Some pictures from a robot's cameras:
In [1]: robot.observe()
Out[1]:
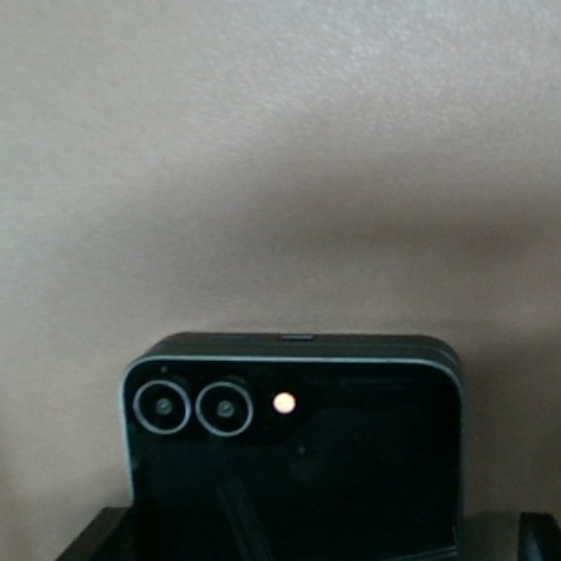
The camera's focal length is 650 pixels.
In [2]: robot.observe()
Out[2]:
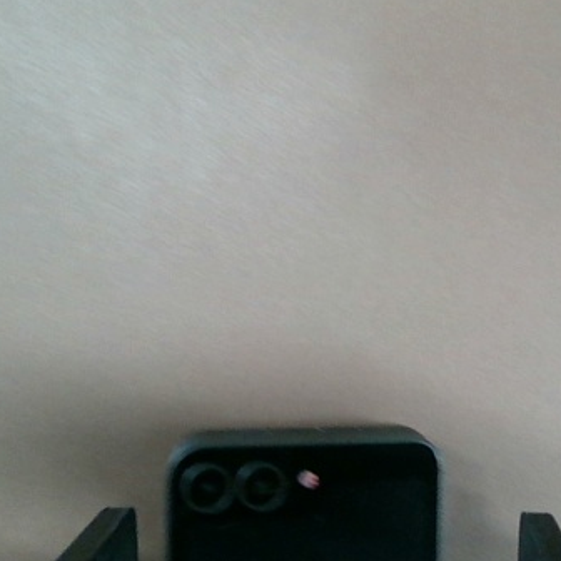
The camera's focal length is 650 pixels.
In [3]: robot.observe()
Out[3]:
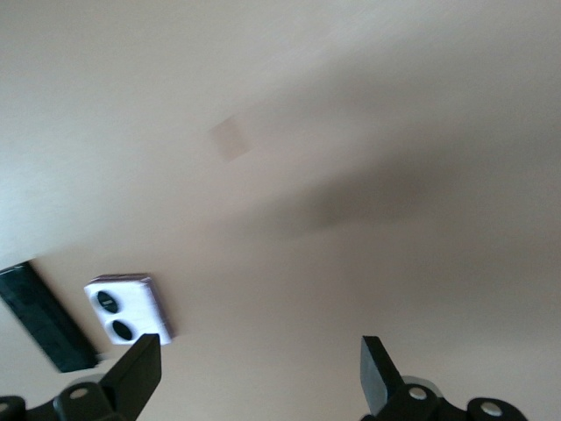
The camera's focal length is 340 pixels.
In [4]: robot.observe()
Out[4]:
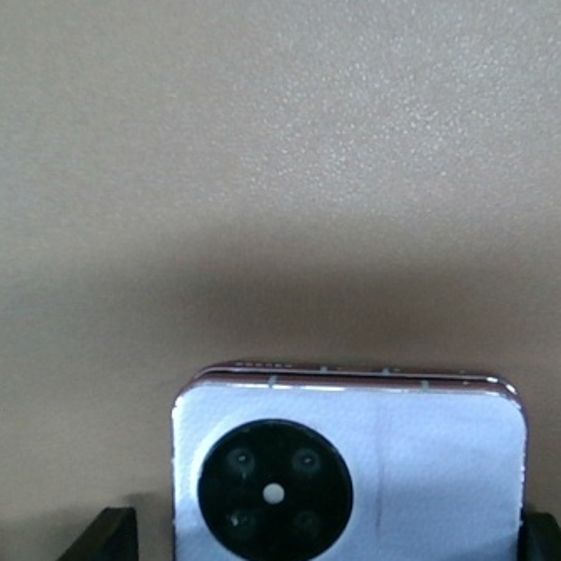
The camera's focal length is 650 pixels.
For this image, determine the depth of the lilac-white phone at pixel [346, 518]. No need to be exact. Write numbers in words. Five inches
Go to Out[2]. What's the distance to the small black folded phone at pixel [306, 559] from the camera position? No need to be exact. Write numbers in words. Six inches
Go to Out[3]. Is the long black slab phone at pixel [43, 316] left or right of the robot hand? Left
